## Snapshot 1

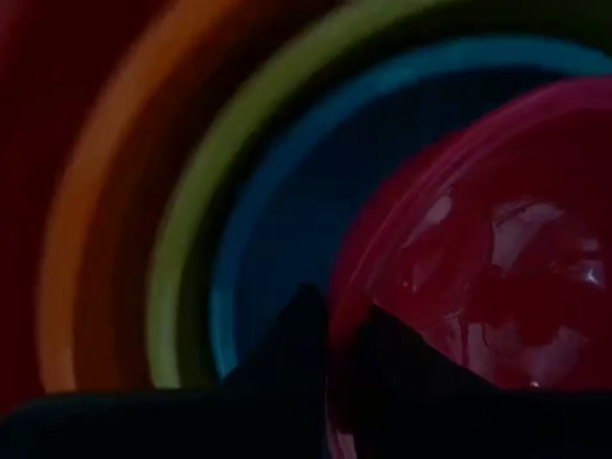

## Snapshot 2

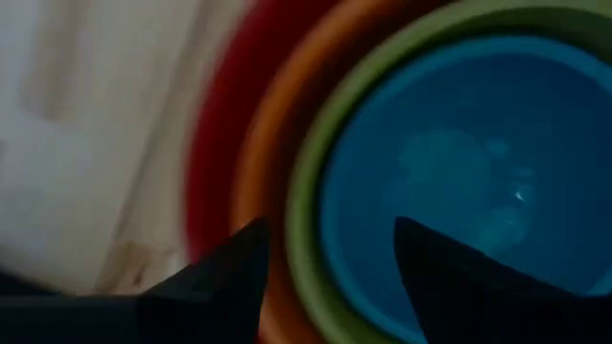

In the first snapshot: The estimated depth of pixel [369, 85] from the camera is 10 centimetres.
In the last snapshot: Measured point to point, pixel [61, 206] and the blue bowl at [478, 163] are 28 centimetres apart.
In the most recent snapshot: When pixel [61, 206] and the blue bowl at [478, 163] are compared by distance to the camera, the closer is the blue bowl at [478, 163].
